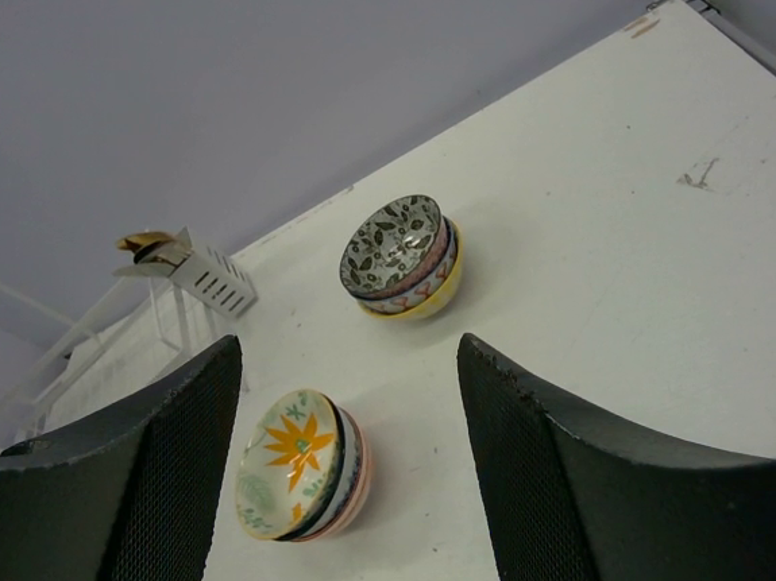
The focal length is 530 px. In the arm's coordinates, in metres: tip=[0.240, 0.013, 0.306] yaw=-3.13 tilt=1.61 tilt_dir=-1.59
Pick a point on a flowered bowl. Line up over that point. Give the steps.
Flowered bowl: at (388, 250)
Spot straight below the gripper: (629, 561)
Error right in the picture ≈ -0.128 m
Error up in the picture ≈ 0.300 m
Picture right, in the arm's axes = (cos(yaw), sin(yaw)) = (cos(-3.13), sin(-3.13)) = (-1.000, -0.012)
Picture up, in the arm's axes = (-sin(yaw), cos(yaw)) = (0.012, -1.000)
Move = error right × picture right + error up × picture up = -0.128 × (-1.000, -0.012) + 0.300 × (0.012, -1.000) = (0.132, -0.298) m
Target = tip + move = (0.240, 0.013) + (0.132, -0.298) = (0.372, -0.285) m
Distance to move = √(0.132² + (-0.298)²) = 0.326 m
Lined up already (within 0.02 m)? 0.326 ≥ 0.02, so no
